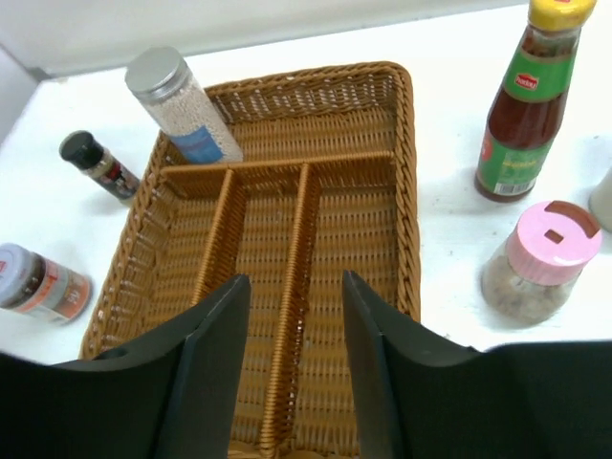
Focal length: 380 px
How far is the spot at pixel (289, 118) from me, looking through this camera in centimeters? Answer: ~47.4 cm
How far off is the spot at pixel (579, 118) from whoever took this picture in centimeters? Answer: ~38.1 cm
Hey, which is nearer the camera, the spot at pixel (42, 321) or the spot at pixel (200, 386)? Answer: the spot at pixel (200, 386)
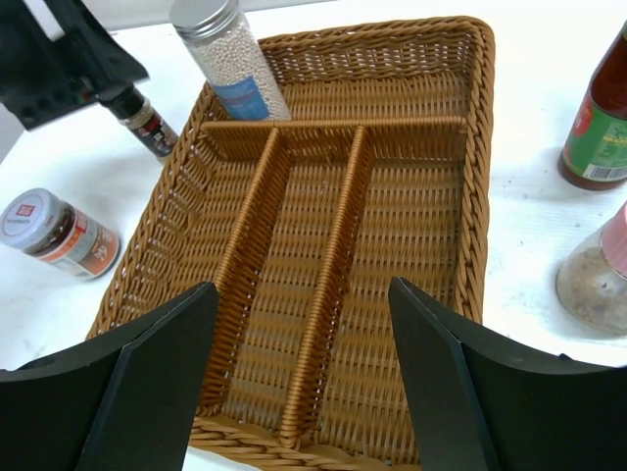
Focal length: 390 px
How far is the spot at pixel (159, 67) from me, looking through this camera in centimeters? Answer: ~58.5 cm
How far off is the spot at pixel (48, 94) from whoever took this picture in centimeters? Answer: ~31.5 cm
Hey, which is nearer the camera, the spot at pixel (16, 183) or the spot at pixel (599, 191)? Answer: the spot at pixel (599, 191)
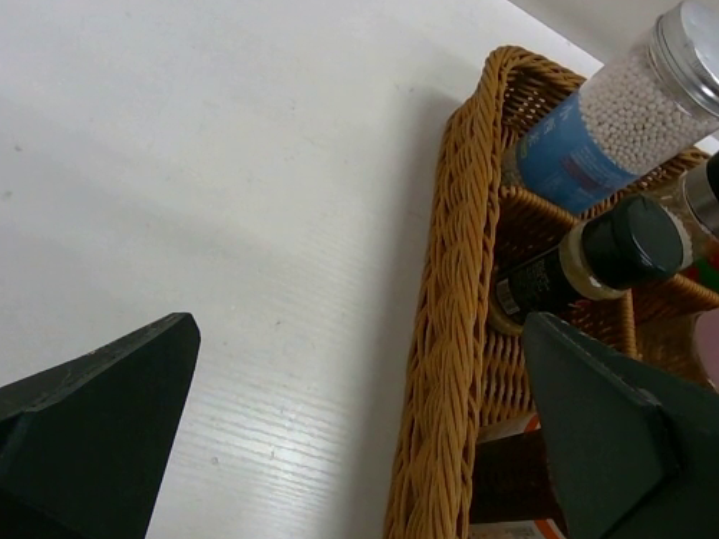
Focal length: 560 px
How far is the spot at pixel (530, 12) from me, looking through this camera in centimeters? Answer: ~51.2 cm
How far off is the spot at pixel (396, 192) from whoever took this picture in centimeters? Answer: ~34.0 cm
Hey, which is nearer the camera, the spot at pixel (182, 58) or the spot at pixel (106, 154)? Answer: the spot at pixel (106, 154)
